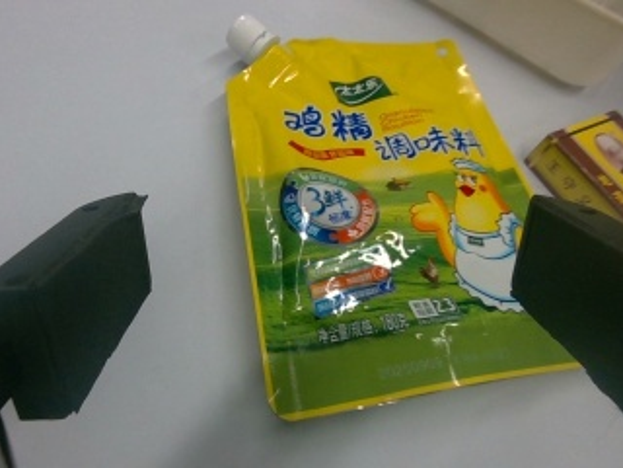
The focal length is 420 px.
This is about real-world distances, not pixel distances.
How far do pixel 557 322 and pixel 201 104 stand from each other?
7.37 inches

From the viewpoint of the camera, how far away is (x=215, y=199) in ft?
0.612

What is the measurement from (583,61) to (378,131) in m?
0.154

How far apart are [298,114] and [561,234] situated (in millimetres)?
148

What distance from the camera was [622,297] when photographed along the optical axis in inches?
2.78

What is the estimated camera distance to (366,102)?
225mm

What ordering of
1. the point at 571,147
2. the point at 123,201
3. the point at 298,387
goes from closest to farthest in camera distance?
the point at 123,201, the point at 298,387, the point at 571,147

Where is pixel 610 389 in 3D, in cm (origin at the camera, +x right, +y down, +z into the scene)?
(5.2, 2.7, 7.4)

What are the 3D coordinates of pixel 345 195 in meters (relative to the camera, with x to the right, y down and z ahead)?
(0.014, -0.016, 0.180)

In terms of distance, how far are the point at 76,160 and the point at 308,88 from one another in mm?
117

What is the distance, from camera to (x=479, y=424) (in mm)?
160

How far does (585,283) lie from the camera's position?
0.255 ft

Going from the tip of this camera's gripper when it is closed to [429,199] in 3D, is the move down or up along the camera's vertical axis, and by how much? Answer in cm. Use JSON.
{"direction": "up", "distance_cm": 2.1}

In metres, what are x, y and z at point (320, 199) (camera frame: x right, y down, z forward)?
(0.004, -0.014, 0.175)

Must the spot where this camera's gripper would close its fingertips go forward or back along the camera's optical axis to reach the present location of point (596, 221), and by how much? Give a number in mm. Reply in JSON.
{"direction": "back", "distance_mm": 31}

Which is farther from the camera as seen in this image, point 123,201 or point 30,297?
point 123,201

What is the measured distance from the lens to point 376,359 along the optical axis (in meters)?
0.144

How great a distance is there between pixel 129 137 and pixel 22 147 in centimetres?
4.4

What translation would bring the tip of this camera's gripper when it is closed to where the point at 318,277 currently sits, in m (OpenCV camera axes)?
(-0.006, 0.010, 0.044)

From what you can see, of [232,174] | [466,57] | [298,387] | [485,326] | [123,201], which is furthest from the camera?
[466,57]

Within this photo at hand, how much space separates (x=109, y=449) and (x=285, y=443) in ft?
0.184

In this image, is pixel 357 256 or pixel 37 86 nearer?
pixel 357 256

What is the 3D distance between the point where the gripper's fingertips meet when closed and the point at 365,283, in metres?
0.050

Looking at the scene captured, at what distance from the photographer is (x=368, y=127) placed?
0.705 feet

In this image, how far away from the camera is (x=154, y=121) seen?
20.2 cm

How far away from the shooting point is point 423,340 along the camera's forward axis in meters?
0.149
